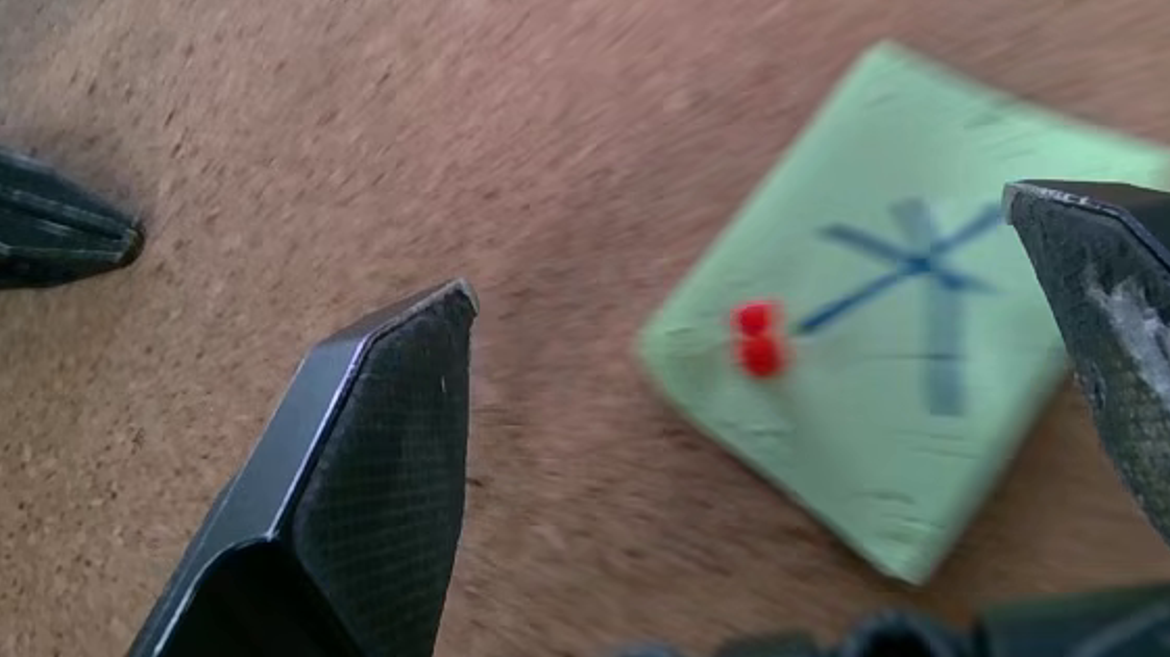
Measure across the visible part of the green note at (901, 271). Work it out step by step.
Real span ≈ 5.6 cm
Edges: (767, 176), (1059, 382)
Apparent span = √((1059 - 767)² + (382 - 176)²) = 357 px
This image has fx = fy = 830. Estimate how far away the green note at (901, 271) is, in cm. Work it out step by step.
Depth = focal length × real span / apparent span = 830 × 5.6 / 357 = 13.0 cm
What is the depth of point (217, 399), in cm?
14.4
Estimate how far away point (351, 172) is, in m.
0.16
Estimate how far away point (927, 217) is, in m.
0.14
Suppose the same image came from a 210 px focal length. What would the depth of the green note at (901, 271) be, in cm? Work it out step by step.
Depth = focal length × real span / apparent span = 210 × 5.6 / 357 = 3.3 cm
